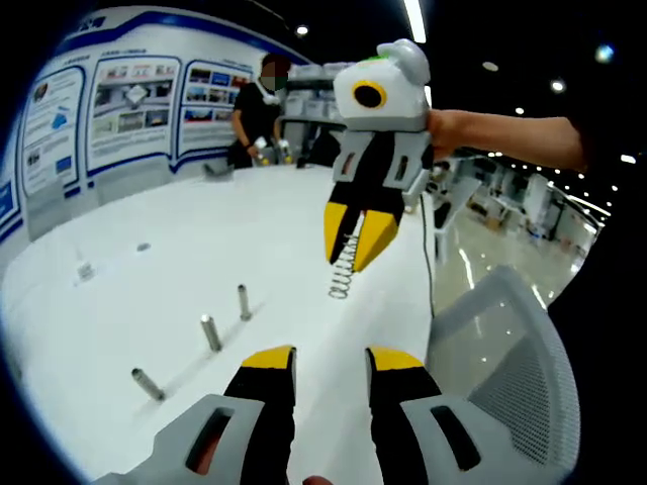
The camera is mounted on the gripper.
From where the picture was taken, point (227, 382) is about one hundred ninety millimetres away.
Point (433, 253) lies at roughly five hundred seventy-two millimetres from the camera.
For point (402, 84) versus point (379, 353), the deeper object is point (402, 84).
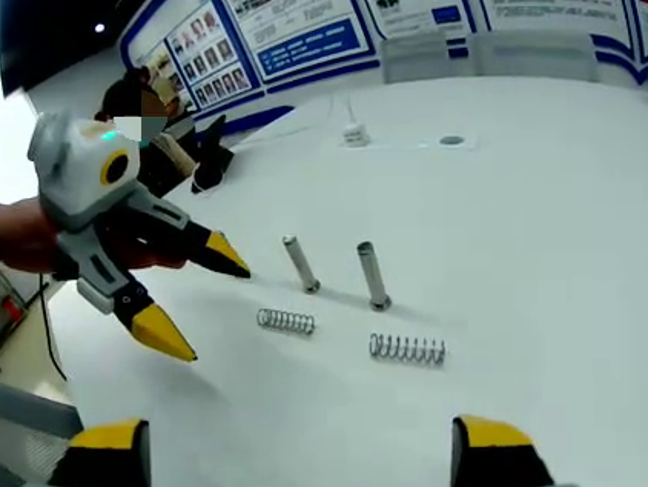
From where the picture was taken, point (410, 383) is about one hundred eighty-six millimetres away.
Point (86, 177) lies at roughly one hundred sixty-two millimetres from the camera.
For point (289, 92) versus point (481, 317), the deeper object is point (289, 92).
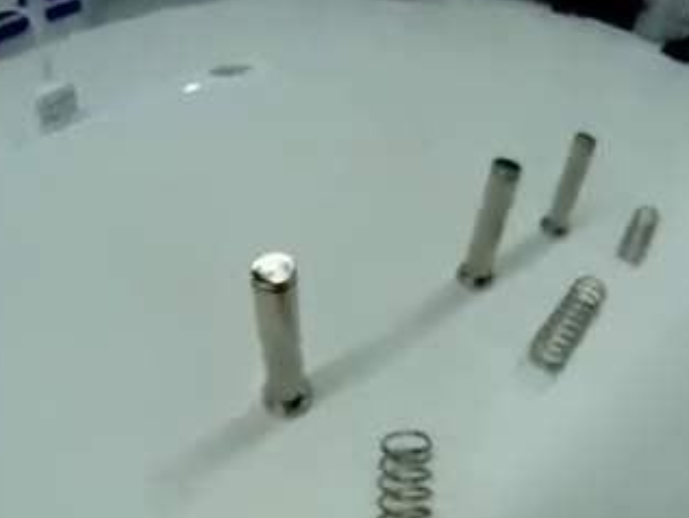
From where the picture was taken, point (329, 116) is about three hundred thirty-four millimetres away.
Point (70, 199) lies at roughly two hundred forty-eight millimetres from the camera.
For point (116, 334) versus point (66, 99), the deeper object is point (66, 99).
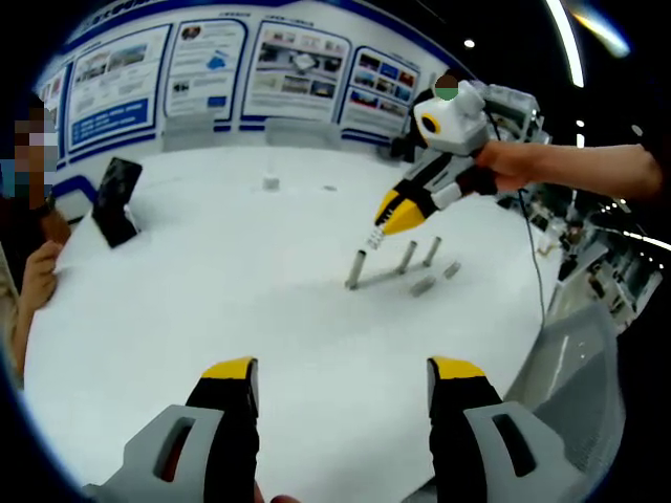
From where the picture was taken, point (185, 371) is about one hundred fifty-four millimetres away.
Point (289, 72) lies at roughly one thousand five hundred twelve millimetres from the camera.
For point (202, 88) versus point (327, 231), the deeper object is point (202, 88).
